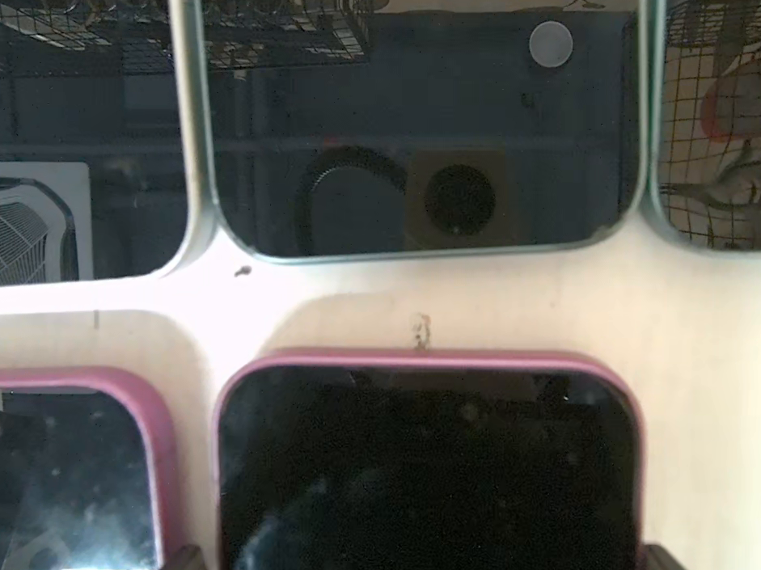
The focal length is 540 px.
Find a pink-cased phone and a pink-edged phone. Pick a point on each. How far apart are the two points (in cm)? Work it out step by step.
Pink-cased phone: at (394, 358), depth: about 9.0 cm
Pink-edged phone: at (431, 483), depth: about 9.1 cm
Offset across the image: about 2.1 cm
Depth offset = 9.1 - 9.0 = 0.1 cm
Straight-line distance = sqrt(offset across the image^2 + depth offset^2) = sqrt(2.1^2 + 0.1^2) = 2.1 cm
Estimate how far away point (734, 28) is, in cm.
8.5
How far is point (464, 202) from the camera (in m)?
0.09
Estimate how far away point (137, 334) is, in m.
0.10
